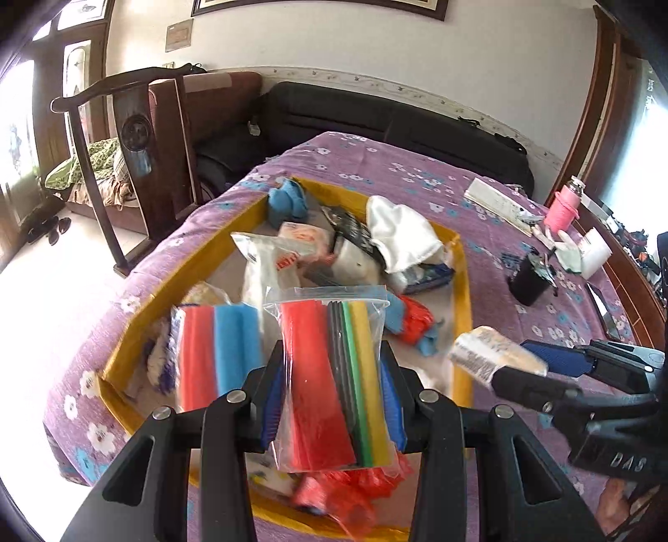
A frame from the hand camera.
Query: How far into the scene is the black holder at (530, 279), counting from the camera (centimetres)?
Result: Roughly 27.0 cm.
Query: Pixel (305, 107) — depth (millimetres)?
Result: Its depth is about 1324 mm.
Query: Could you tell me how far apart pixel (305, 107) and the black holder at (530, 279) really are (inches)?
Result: approx 61.5 in
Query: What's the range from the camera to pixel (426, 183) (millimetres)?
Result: Looks like 515 mm.
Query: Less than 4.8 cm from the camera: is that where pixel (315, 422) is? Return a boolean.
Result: False
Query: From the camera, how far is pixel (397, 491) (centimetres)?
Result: About 12.4 cm from the camera.
